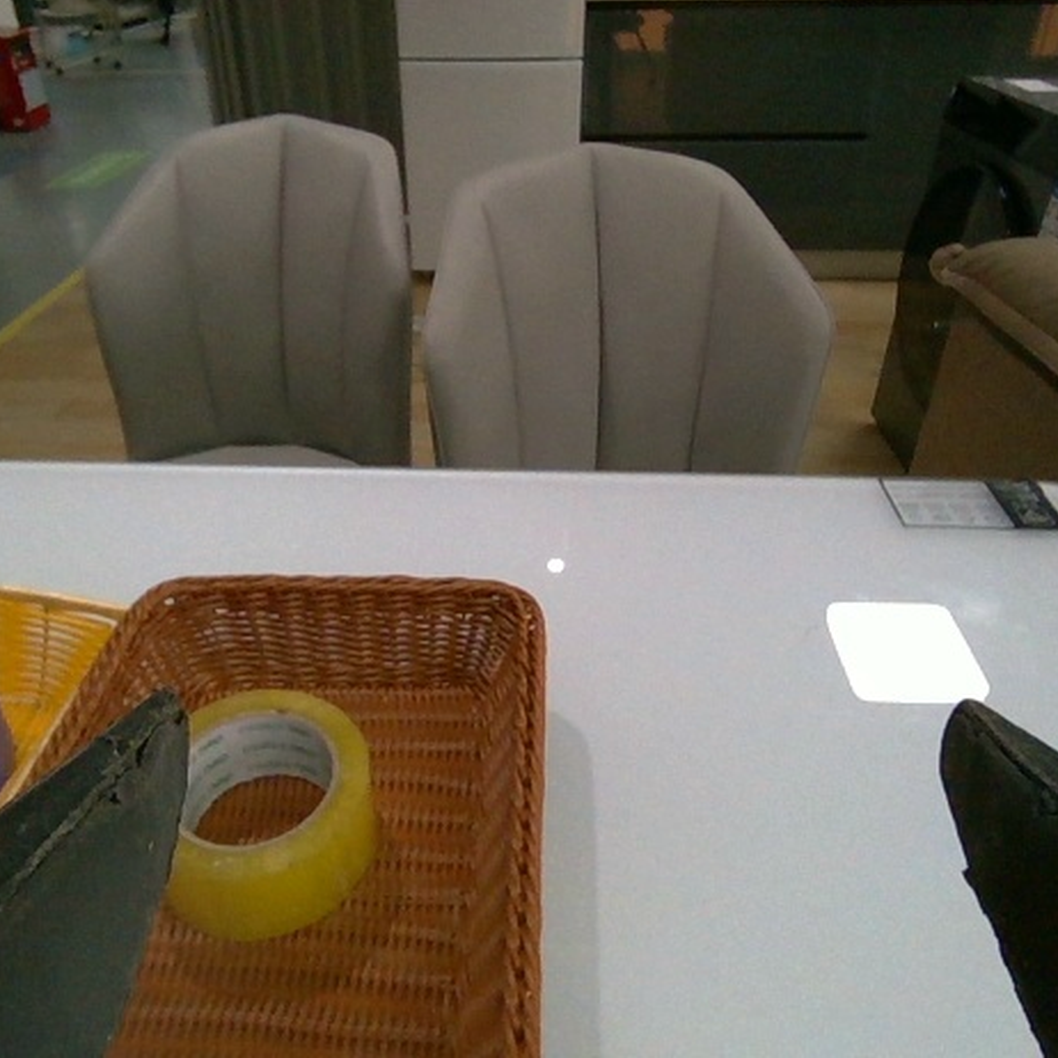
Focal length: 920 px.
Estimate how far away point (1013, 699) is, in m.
0.585
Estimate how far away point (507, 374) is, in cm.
104.5
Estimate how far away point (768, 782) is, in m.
0.519
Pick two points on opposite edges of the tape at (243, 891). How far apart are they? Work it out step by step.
Actual span ≈ 12.2 cm
Edges: (262, 938), (296, 691)
Apparent span = √((296 − 262)² + (938 − 691)²) = 249 px
